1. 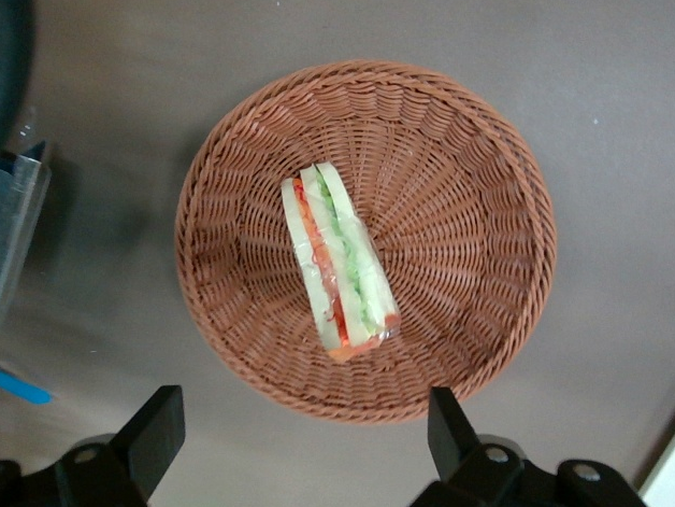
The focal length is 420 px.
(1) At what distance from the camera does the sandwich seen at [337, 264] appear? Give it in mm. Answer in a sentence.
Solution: I'd say 284 millimeters.
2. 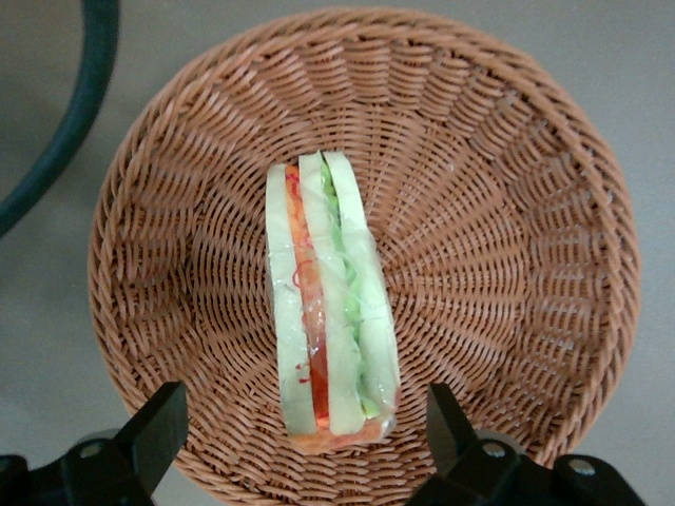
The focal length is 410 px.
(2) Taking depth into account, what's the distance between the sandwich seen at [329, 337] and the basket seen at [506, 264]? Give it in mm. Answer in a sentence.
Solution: My estimate is 136 millimeters.
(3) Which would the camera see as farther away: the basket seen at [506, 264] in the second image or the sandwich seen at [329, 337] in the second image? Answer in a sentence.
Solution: The farther one is the basket.
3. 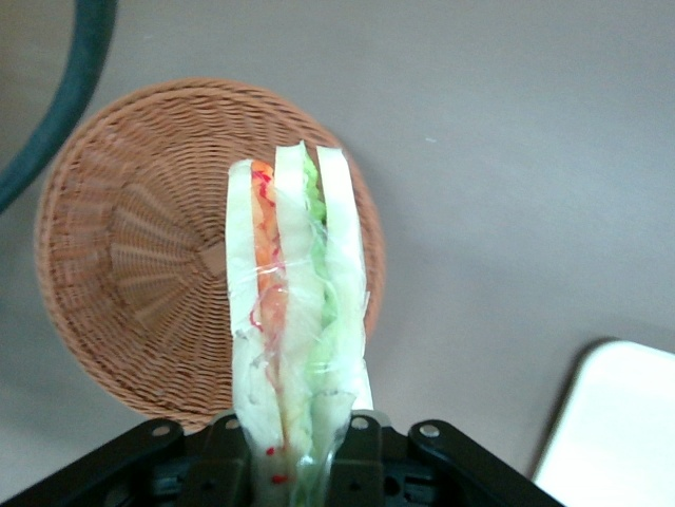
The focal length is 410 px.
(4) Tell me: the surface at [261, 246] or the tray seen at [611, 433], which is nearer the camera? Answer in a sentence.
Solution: The surface at [261, 246] is in front.
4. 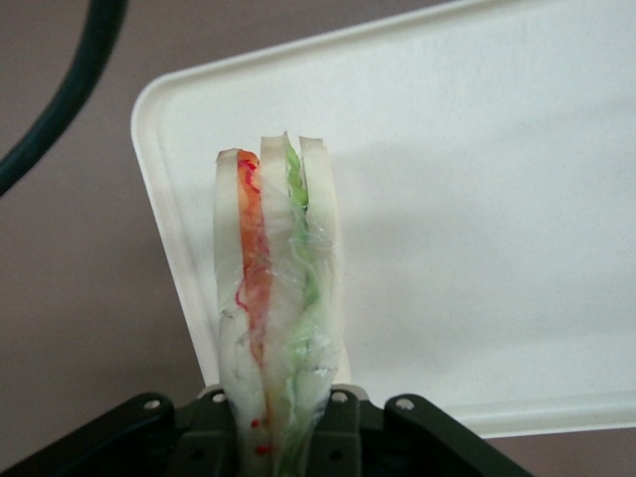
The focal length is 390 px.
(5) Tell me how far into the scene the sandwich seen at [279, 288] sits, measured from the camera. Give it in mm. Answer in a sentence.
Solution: That's 117 millimeters.
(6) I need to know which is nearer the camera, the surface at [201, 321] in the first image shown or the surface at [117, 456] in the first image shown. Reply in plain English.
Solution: The surface at [117, 456] in the first image shown, by the look of it.
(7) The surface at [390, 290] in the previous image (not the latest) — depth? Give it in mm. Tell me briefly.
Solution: Depth: 378 millimeters.
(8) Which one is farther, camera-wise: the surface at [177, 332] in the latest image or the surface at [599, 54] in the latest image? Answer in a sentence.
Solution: The surface at [177, 332] in the latest image is the farther one.
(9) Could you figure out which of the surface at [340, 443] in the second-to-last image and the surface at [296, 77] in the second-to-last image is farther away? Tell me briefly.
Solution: Probably the surface at [296, 77] in the second-to-last image.
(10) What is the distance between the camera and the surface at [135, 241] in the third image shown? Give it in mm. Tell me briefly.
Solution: Estimated at 378 millimeters.
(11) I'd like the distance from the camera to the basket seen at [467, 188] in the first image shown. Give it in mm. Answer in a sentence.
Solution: The basket seen at [467, 188] in the first image shown sits about 338 millimeters away.
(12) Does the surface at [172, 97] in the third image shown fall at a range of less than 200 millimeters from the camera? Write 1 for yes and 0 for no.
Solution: 0
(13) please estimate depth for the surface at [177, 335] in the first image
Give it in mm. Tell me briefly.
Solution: Maybe 419 millimeters.
